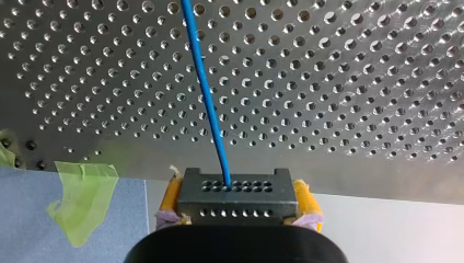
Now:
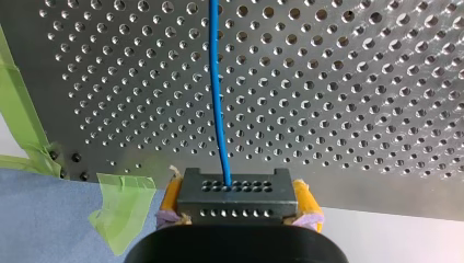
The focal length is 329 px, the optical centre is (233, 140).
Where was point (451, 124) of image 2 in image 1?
[438, 104]
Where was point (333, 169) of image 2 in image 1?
[319, 153]
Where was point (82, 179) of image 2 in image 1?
[39, 168]
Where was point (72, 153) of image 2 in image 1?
[26, 141]
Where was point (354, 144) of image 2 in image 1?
[340, 126]
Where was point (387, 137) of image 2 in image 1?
[374, 119]
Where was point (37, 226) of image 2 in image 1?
out of view
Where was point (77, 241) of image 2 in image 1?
[40, 236]
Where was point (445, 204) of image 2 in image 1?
[430, 187]
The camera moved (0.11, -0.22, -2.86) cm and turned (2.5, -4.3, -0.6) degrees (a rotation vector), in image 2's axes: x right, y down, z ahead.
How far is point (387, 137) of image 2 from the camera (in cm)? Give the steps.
Match in image 1: (374, 119)
Lens distortion: small
Corrected for the turn = (374, 119) rotated by (-2.5, 4.3, 0.6) degrees = (404, 135)
Disparity in x = 404 - 387 = 17 px
Pixels from centre = 404 - 233 = 171 px
Depth = (focal length × move right - pixels from centre × move ahead) / disparity = (329 × 0.11 - 171 × (-2.86)) / 17 = (36.19 - (-489.06)) / 17 = 525.25 / 17 = 30.9 cm
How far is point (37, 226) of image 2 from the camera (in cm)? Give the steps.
Match in image 1: out of view, so can't triangulate
Depth by eye ≈ 52.0 cm
